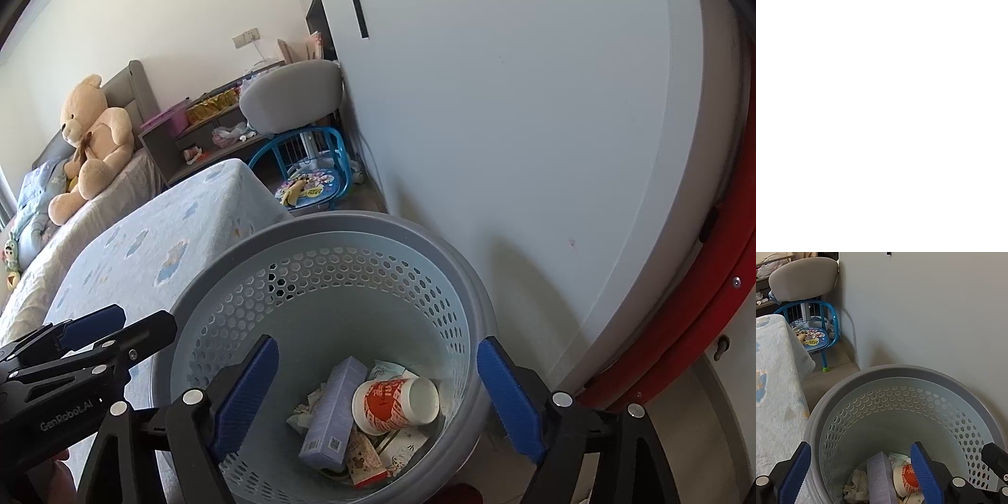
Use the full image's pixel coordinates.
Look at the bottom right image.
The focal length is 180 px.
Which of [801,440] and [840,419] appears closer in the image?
[801,440]

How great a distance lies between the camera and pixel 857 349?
0.93m

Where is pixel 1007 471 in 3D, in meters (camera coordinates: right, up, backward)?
(0.090, -0.059, -0.090)

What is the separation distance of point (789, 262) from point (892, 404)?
155.8cm

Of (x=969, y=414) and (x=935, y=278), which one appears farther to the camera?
(x=935, y=278)

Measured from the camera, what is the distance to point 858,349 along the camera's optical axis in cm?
90.7

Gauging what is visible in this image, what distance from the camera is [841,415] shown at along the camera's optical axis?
0.25 m

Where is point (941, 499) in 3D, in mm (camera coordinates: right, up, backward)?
(28, -52, -63)

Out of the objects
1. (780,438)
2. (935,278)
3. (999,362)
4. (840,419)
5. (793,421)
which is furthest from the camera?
(935,278)

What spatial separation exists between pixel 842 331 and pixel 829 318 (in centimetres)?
21.1

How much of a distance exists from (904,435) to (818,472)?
248 mm

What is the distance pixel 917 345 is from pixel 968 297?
0.22m

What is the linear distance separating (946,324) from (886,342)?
296mm

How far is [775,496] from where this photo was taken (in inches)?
2.13

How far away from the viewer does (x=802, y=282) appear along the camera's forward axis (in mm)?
741

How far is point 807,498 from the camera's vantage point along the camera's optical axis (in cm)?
14.3

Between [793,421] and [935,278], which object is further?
[935,278]

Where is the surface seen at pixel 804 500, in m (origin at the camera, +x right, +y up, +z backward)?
(-0.078, -0.125, -0.140)

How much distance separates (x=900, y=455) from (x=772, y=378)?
32.7 cm

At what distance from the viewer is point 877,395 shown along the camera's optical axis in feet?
0.94

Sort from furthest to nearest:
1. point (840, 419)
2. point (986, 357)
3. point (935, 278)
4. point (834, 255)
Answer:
point (834, 255) → point (935, 278) → point (986, 357) → point (840, 419)

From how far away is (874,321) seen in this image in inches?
26.26

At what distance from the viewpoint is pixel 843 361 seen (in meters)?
1.02
